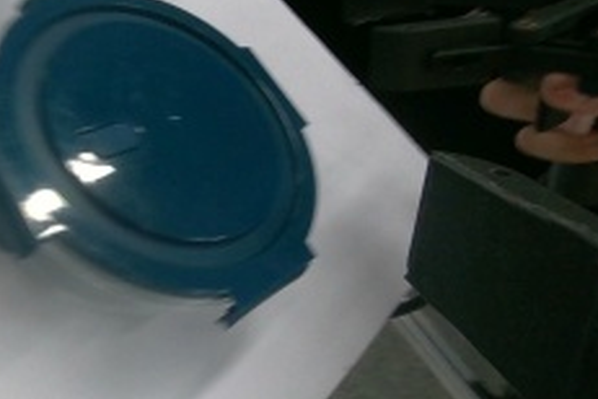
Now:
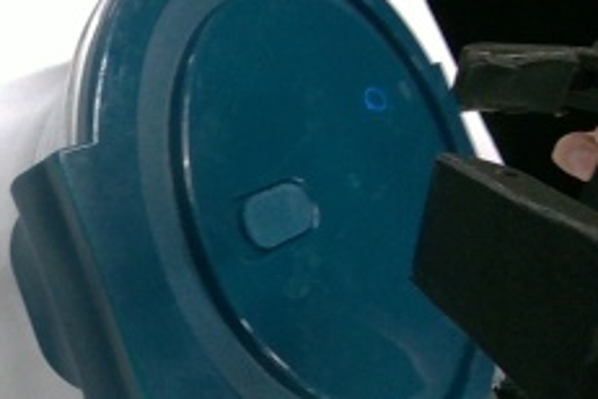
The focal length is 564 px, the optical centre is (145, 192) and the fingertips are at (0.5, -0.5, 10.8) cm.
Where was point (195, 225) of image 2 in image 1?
[57, 147]
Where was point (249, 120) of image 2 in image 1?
[88, 94]
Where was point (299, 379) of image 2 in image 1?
[139, 221]
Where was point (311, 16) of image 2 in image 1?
[129, 34]
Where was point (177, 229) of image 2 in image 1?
[46, 150]
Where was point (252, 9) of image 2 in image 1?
[87, 37]
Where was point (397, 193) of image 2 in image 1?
[210, 122]
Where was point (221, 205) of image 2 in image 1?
[71, 136]
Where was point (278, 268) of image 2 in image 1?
[117, 166]
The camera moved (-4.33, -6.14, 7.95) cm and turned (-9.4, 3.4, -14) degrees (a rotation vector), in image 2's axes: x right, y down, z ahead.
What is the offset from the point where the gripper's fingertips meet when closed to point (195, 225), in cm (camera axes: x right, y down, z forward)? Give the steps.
Match in image 1: (57, 147)
Lens distortion: small
Without the rotation = (57, 147) rotated by (9.4, -3.4, 14) degrees = (45, 26)
Parallax in y = 26 − 225 = -199 px
Pixels from centre = 26 − 192 = -166 px
Depth = (focal length × move down − pixels from centre × move ahead) / parallax = (564 × (-6.14) − (-166) × 7.95) / (-199) = (-3462.96 − (-1319.7)) / (-199) = -2143.26 / (-199) = 10.8 cm
Right of the camera = (x − centre x) × depth / focal length = (195 − 145) × 10.8 / 564 = 1.0 cm
Down from the camera = (y − centre y) × depth / focal length = (225 − 192) × 10.8 / 564 = 0.6 cm
From the fingertips = (right, down, depth) − fingertips = (1.0, 0.6, 10.8) − (0.5, -0.5, 10.8) = (0.5, 1.1, 0.0) cm
Between the fingers? maybe
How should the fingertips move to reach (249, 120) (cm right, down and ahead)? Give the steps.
Match in image 1: (88, 94)
Lens distortion: small
Without the rotation = (88, 94) rotated by (9.4, -3.4, 14) degrees = (89, -21)
Parallax in x = 89 − 249 = -160 px
Pixels from centre = 89 − 145 = -56 px
Depth = (focal length × move right − pixels from centre × move ahead) / parallax = (564 × (-4.33) − (-56) × 7.95) / (-160) = (-2442.12 − (-445.2)) / (-160) = -1996.92 / (-160) = 12.5 cm
Right of the camera = (x − centre x) × depth / focal length = (249 − 145) × 12.5 / 564 = 2.3 cm
Down from the camera = (y − centre y) × depth / focal length = (120 − 192) × 12.5 / 564 = -1.6 cm
From the fingertips = (right, down, depth) − fingertips = (2.3, -1.6, 12.5) − (0.5, -0.5, 10.8) = (1.8, -1.1, 1.7) cm
Between the fingers? no
